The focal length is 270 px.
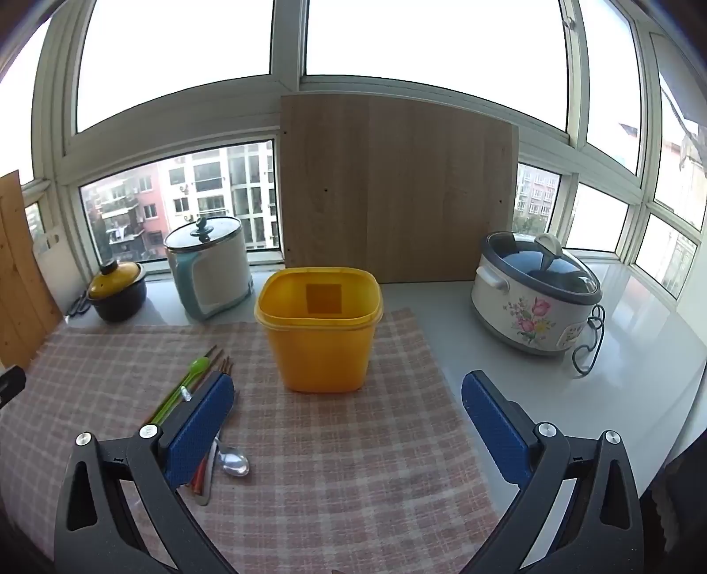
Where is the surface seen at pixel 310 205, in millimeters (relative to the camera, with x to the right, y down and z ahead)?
(-75, -174, 518)

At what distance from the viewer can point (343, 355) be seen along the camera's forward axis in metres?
0.305

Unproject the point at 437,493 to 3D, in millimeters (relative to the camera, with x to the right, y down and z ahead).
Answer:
(100, 225, 232)

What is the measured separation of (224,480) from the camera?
23.7 centimetres

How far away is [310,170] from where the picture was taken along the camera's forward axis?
0.487 meters

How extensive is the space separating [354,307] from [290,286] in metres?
0.094

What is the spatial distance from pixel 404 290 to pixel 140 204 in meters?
0.724

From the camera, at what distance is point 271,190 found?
606mm

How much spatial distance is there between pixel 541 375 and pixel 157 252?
0.958m

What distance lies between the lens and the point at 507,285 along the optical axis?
15.12 inches

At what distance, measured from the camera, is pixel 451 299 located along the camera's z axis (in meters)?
0.561

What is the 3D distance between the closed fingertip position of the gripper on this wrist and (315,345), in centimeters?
16.8

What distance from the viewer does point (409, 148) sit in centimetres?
48.7

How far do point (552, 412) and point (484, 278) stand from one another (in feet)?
0.833

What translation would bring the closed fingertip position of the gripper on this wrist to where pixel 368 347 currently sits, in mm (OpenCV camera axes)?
(22, 27, 185)

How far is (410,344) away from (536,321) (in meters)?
0.218

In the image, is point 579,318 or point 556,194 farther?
point 556,194

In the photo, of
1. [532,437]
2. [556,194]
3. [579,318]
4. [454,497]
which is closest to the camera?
[532,437]

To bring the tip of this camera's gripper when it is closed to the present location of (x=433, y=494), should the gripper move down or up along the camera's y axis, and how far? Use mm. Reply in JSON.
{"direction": "down", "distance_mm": 189}

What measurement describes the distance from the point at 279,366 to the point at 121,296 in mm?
412

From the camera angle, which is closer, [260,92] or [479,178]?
[260,92]

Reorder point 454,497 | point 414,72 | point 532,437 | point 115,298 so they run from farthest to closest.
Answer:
point 414,72, point 115,298, point 454,497, point 532,437

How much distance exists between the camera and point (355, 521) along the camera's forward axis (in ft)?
0.690

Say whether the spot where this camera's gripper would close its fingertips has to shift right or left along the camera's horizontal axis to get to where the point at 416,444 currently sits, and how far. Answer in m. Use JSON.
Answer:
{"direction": "right", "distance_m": 0.082}

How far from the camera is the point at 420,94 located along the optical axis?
49.4 cm

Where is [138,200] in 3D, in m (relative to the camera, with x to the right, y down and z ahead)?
(-0.566, -0.252, 0.538)

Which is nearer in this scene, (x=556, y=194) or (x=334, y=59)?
(x=334, y=59)
